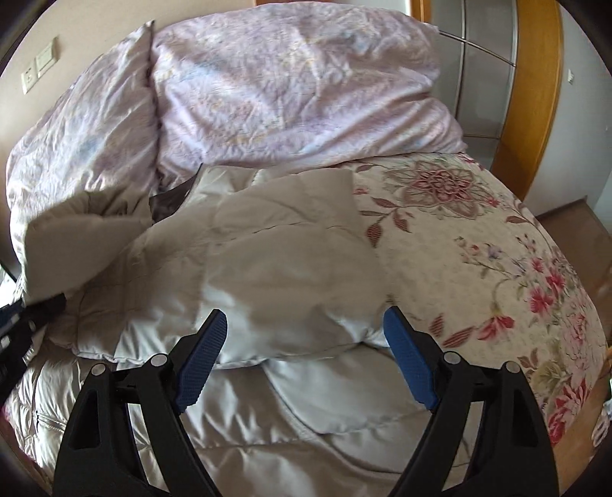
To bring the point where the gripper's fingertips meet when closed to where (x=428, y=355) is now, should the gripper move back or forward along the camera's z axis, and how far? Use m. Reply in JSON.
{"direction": "back", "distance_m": 0.056}

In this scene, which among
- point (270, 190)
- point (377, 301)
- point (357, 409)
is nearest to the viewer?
point (357, 409)

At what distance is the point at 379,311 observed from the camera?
14.1cm

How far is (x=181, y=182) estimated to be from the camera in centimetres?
34.4

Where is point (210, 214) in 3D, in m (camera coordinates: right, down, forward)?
(-0.085, -0.030, 0.197)

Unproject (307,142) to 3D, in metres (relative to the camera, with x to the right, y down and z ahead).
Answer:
(0.003, -0.163, 0.337)

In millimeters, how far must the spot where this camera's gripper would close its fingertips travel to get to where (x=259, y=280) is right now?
37

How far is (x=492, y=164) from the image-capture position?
3.454 feet

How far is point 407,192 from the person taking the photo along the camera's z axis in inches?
11.89

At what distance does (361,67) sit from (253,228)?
1.049ft

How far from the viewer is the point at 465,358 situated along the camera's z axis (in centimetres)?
15.2

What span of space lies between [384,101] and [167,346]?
0.418 m

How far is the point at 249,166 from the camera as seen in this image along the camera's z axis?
0.344 meters

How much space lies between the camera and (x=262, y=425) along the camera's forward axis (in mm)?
114

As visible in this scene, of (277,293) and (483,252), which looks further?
(483,252)

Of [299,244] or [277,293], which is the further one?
[299,244]

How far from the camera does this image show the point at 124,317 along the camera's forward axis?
0.470ft

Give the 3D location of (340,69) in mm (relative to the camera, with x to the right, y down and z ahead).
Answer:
(53, -269, 276)

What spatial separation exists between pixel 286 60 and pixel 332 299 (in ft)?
1.104

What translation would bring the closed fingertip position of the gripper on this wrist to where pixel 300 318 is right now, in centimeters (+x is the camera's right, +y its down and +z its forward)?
(-0.4, 0.4, 0.2)

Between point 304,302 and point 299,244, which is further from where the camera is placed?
point 299,244

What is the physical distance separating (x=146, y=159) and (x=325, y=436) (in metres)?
0.438

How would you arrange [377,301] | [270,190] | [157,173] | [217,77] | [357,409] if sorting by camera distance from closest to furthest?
[357,409]
[377,301]
[270,190]
[217,77]
[157,173]

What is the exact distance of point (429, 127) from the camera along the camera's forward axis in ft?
1.111

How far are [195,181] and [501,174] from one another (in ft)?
5.097

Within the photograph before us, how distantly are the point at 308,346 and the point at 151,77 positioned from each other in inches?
18.47

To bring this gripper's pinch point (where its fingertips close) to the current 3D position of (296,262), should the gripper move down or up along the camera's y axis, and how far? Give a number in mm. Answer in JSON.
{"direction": "up", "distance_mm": 28}
